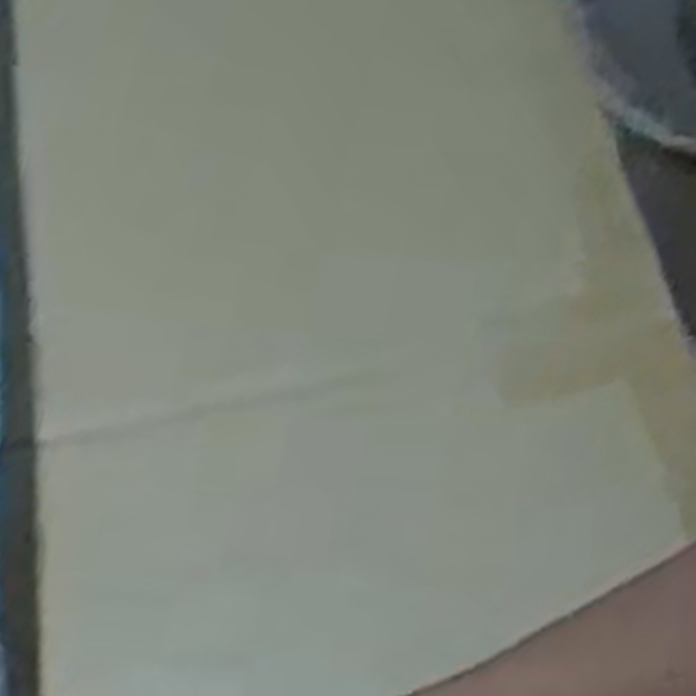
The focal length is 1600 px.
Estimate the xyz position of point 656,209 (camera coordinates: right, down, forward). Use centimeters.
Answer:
(25.2, -11.3, 129.4)

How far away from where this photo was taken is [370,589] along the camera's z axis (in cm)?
54.8

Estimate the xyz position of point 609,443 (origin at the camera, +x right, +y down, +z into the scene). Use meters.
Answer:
(0.092, 0.034, 0.563)

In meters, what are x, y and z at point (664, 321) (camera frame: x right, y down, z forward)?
(0.119, -0.010, 0.595)

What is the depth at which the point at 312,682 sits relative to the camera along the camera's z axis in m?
0.548

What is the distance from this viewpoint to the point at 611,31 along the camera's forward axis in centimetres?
140.6

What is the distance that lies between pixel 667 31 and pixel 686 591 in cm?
106.7

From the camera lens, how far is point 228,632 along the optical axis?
54.7cm

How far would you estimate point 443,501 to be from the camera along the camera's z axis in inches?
21.79

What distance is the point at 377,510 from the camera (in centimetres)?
55.4

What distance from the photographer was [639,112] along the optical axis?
1294mm

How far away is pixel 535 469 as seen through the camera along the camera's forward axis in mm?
561

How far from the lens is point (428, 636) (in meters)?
0.550
